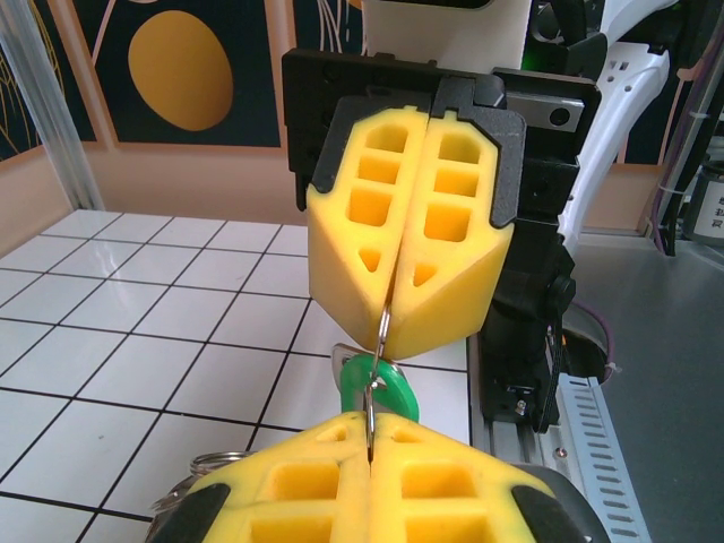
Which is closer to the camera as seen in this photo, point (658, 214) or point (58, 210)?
point (658, 214)

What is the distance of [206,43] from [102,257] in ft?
1.196

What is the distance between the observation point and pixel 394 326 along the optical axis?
0.316ft

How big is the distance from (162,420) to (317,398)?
15.1cm

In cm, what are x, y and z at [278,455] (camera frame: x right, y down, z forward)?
(-1.3, 3.0, 7.3)

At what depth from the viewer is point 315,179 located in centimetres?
11.2

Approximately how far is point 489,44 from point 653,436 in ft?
1.383

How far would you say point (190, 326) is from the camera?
21.49 inches

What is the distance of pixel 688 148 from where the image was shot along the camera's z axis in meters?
0.618

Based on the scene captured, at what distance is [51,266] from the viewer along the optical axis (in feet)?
2.161

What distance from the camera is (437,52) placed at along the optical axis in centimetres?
13.9

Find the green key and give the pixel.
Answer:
(382, 390)

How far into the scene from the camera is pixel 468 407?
44.3 cm

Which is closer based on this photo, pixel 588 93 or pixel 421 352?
pixel 421 352

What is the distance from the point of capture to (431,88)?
135 millimetres

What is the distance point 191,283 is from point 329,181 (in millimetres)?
556

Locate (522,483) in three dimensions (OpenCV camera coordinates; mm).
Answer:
(24, 31, 65)

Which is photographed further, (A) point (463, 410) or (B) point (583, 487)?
(A) point (463, 410)
